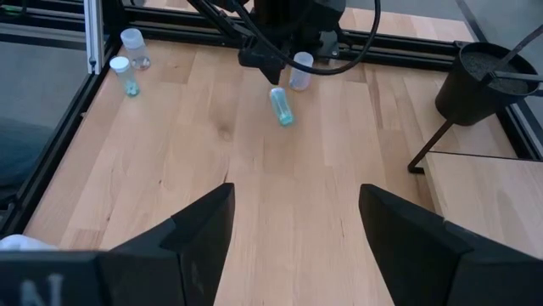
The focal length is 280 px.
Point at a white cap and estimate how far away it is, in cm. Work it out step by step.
Position in the image: (131, 35)
Edge pixels: (129, 28), (135, 47)
Size in pixels = √((135 − 129)² + (47 − 28)²) = 20 px
Physical size ≈ 3.4 cm
Depth = focal length × physical size / size in pixels = 280 × 3.4 / 20 = 47.6 cm
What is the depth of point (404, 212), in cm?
8.0
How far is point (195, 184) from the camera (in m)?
0.39
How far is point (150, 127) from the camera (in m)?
0.43
